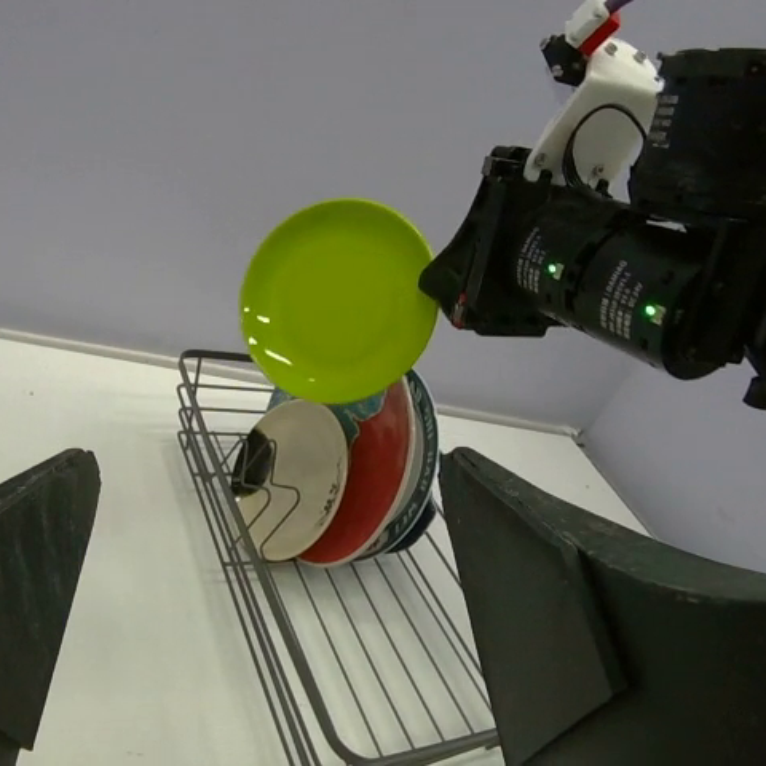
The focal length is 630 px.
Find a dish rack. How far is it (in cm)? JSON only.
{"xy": [361, 647], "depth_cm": 54.6}
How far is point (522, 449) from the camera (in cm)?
94.8
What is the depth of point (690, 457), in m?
0.920
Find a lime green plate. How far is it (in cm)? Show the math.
Position in the image: (337, 318)
Edges: (326, 201), (348, 401)
Apparent size = sqrt((348 - 326)**2 + (401 - 201)**2) = 201 px
Real size ~ 14.7 cm
Depth = focal length * real size / apparent size = 630 * 14.7 / 201 = 46.1 cm
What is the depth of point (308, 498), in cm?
55.3
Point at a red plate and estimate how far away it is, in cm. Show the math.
Position in the image: (379, 450)
Edges: (333, 563), (406, 395)
Apparent size = sqrt((406 - 333)**2 + (563 - 395)**2) = 183 px
Real size ~ 15.7 cm
Depth = focal length * real size / apparent size = 630 * 15.7 / 183 = 54.0 cm
